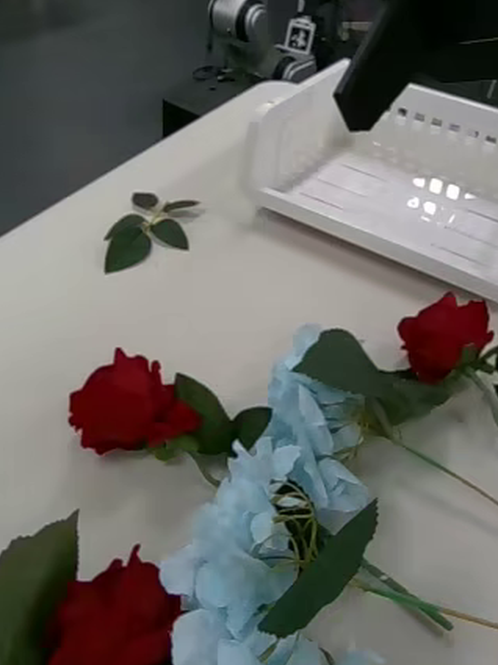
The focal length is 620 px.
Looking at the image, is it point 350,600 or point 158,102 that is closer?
point 350,600

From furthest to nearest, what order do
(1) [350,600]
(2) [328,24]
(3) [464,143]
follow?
1. (2) [328,24]
2. (3) [464,143]
3. (1) [350,600]

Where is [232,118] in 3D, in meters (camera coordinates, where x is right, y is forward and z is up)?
(-0.026, 0.951, 0.339)

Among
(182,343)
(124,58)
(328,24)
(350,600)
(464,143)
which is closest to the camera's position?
(350,600)

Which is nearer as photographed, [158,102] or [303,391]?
[303,391]

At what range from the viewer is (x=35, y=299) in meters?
0.607

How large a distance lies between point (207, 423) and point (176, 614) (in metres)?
0.140

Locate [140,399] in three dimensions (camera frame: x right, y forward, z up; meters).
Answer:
(-0.080, 0.453, -0.049)

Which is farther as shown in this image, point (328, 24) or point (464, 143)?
point (328, 24)

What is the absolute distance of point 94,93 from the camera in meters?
2.820

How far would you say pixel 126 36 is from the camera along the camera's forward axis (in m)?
3.408

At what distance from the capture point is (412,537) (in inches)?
17.94

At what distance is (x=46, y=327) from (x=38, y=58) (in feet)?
9.908

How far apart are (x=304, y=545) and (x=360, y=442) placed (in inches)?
4.62

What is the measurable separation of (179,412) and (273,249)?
299 millimetres

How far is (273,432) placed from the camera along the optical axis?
1.433 ft

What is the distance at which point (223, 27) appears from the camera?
6.542ft

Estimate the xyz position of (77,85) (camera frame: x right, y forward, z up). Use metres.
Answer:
(-0.823, 2.865, 1.190)

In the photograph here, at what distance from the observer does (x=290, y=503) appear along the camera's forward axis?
1.247 feet

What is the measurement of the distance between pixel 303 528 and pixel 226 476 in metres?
0.109

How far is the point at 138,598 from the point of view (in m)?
0.342

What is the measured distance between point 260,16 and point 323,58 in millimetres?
354

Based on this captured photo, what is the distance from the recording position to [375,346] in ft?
1.969
